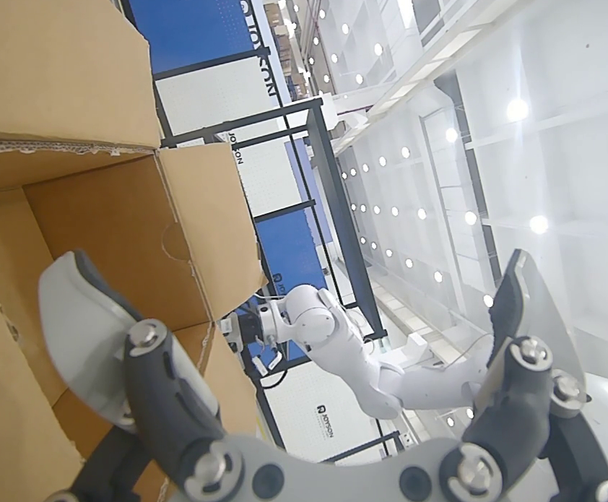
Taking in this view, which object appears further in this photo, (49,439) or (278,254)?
(278,254)

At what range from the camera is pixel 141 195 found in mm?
424

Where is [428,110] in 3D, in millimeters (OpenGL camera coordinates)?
(2397, 2713, -6357)

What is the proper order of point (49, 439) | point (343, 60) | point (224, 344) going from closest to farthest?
point (49, 439) → point (224, 344) → point (343, 60)

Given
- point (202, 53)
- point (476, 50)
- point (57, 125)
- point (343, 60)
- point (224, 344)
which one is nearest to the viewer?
point (57, 125)

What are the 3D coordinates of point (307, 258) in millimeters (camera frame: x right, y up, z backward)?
(32, -66, -3225)

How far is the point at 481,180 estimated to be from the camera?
226.82 inches

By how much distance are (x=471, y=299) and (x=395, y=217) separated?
8.431 feet

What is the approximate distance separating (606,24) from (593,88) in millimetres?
706

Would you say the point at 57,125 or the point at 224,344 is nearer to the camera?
the point at 57,125

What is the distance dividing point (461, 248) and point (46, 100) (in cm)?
722.1

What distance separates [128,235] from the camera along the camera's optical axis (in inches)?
17.09

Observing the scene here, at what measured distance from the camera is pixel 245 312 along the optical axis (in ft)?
2.072

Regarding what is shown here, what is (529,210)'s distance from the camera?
5.009 metres

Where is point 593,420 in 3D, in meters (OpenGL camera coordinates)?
(0.344, -0.204, -0.368)

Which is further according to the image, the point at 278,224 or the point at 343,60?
the point at 343,60

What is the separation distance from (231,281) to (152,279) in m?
0.103

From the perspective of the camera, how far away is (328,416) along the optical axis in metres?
3.331

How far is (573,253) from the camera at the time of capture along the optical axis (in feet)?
14.788

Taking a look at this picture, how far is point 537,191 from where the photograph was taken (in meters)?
4.758

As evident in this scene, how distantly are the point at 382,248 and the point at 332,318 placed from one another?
802.4 cm

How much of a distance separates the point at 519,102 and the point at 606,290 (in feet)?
9.608

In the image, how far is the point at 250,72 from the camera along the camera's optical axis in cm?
288.2
